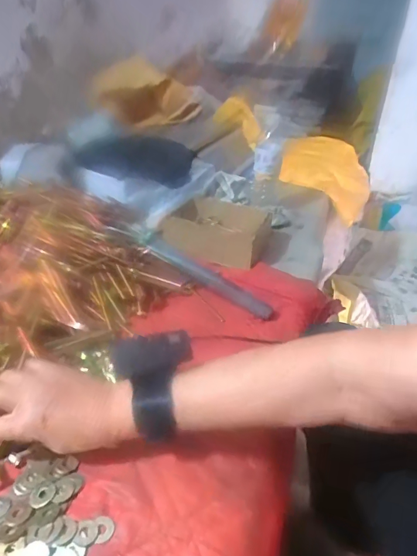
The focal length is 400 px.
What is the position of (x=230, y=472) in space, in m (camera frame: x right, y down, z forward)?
(0.021, 0.185, 0.380)

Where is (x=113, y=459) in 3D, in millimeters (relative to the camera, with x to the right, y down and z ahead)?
(-95, 181, 396)

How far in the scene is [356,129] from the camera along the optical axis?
2.131 meters

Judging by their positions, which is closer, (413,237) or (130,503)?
(130,503)

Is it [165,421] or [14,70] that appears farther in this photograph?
[14,70]

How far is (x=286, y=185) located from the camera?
3.311 feet

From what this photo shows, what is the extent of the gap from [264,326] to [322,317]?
13.8 cm

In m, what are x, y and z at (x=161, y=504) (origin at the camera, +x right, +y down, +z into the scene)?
(-0.042, 0.204, 0.358)

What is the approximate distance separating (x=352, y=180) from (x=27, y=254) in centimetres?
98.7

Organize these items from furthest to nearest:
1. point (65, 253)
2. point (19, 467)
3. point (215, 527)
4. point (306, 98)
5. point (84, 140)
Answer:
point (306, 98) > point (84, 140) > point (65, 253) > point (19, 467) > point (215, 527)

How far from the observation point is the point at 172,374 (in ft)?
1.187

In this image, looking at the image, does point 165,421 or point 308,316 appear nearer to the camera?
point 165,421

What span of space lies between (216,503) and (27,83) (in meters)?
1.331

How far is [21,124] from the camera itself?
1248mm

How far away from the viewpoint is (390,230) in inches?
65.49

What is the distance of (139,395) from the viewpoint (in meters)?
0.356

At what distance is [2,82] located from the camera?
44.37 inches

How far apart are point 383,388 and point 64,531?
0.284m

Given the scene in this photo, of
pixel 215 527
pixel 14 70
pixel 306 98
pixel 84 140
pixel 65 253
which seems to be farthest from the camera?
pixel 306 98

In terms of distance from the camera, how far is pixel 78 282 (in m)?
0.603

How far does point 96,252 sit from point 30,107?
953 mm

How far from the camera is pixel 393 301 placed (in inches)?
55.27

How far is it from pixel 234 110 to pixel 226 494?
104.9cm
